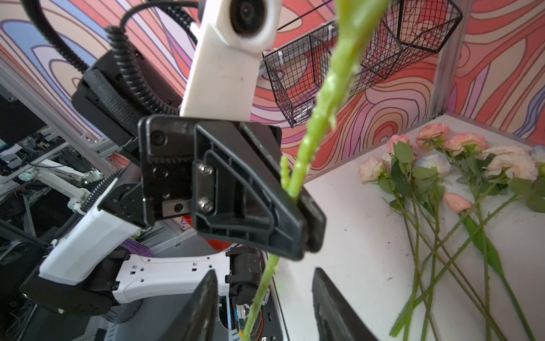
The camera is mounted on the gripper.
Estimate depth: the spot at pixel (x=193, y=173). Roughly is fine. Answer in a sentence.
Along the camera's viewing axis, the spot at pixel (x=193, y=173) is 11 cm out.
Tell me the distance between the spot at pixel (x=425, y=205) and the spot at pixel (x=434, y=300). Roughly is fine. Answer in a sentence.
The real-world distance between the spot at pixel (x=425, y=205) and the spot at pixel (x=434, y=300) is approximately 19 cm.
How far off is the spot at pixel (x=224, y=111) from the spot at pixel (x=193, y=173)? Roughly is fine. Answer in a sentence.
A straight line from the spot at pixel (x=193, y=173) to the spot at pixel (x=224, y=111) would be 4 cm long.
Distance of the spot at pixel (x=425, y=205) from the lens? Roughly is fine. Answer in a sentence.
The spot at pixel (x=425, y=205) has a depth from the camera of 45 cm.
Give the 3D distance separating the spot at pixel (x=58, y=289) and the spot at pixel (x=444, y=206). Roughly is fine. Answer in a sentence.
The direct distance between the spot at pixel (x=58, y=289) and the spot at pixel (x=444, y=206) works out to 74 cm.
